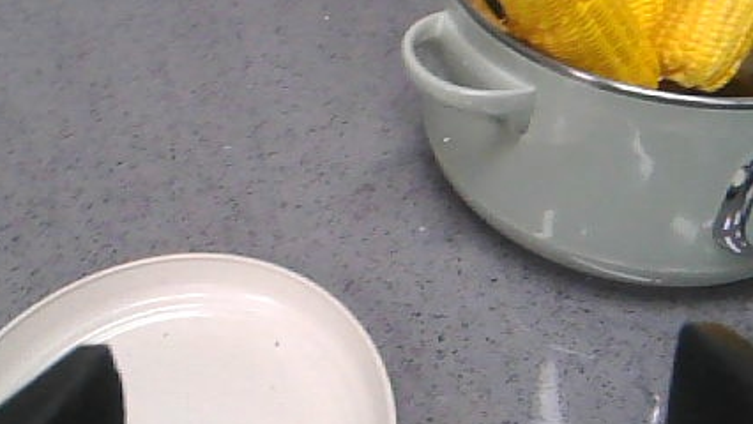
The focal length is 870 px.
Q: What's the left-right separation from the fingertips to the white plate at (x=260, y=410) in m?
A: Roughly 0.06 meters to the left.
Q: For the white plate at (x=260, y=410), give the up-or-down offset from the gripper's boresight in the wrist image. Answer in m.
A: The white plate at (x=260, y=410) is 0.18 meters down.
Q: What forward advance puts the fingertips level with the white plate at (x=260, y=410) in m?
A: Something like 0.23 meters.
